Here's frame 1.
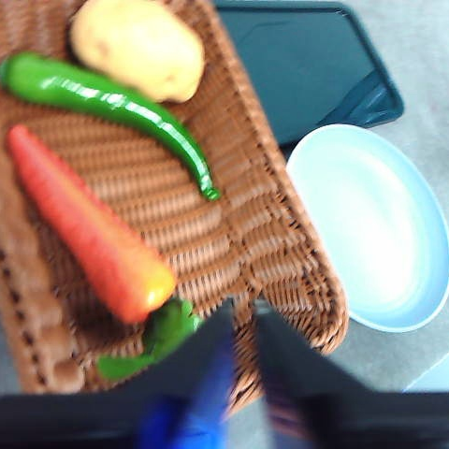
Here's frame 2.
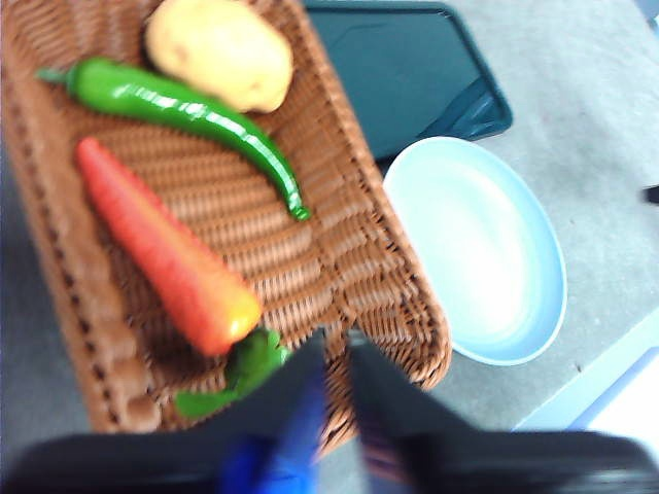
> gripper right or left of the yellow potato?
right
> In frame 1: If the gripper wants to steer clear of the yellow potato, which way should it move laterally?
right
